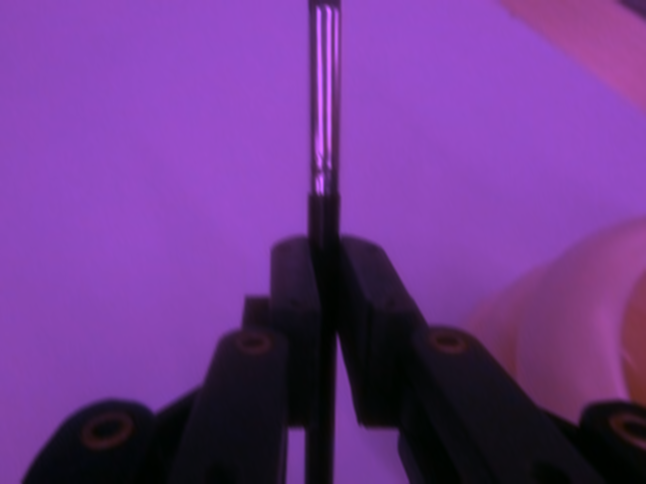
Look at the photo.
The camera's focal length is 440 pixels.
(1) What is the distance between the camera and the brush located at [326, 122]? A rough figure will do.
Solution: 3 inches.
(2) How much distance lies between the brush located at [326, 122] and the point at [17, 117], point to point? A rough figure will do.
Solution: 9 inches.
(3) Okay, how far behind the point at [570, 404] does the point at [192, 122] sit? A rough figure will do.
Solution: 5 inches.
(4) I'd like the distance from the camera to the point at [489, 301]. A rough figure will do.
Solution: 8 inches.
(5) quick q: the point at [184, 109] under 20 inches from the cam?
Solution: Yes.
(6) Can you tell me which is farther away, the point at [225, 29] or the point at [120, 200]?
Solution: The point at [225, 29].
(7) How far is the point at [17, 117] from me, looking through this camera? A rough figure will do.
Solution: 9 inches.
